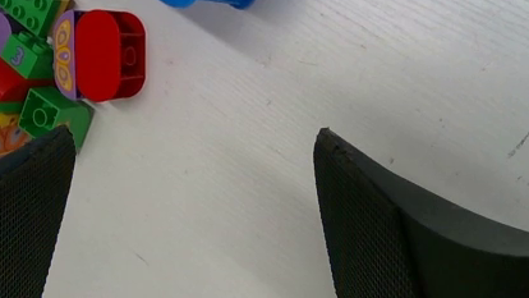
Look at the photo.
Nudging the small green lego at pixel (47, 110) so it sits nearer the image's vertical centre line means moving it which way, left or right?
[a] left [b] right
b
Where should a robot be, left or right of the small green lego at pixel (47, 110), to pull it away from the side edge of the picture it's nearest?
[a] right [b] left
a
